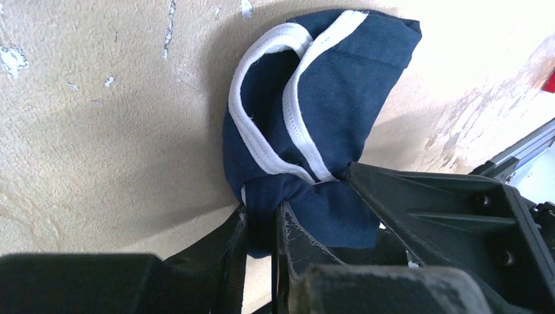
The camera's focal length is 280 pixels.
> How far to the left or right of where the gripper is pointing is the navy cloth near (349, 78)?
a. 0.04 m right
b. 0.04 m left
a
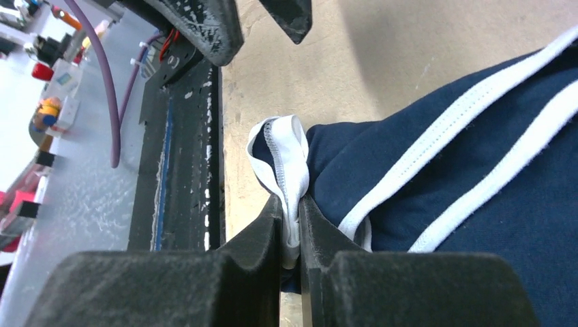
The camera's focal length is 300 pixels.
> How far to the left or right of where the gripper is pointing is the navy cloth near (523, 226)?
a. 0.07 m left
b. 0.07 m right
b
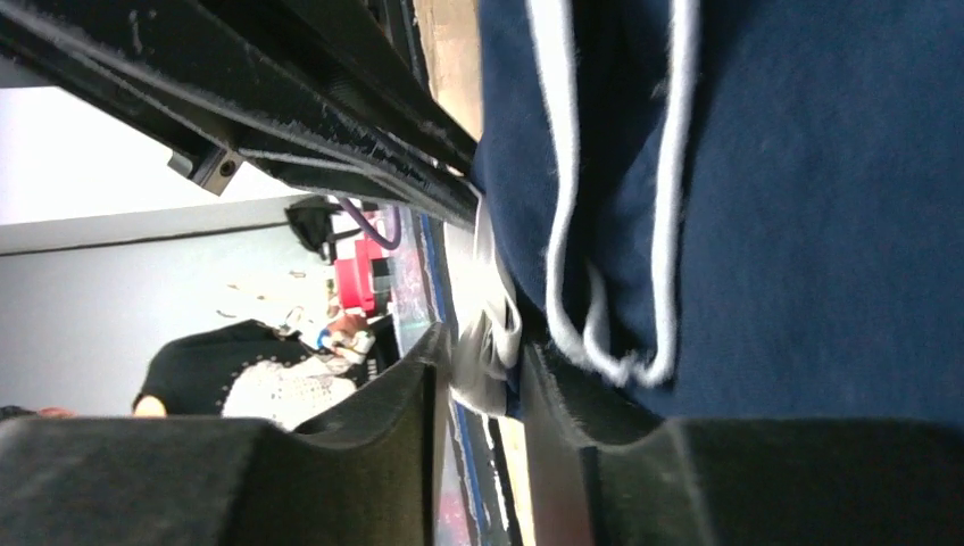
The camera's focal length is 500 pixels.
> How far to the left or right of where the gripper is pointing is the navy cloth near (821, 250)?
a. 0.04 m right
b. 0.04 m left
a
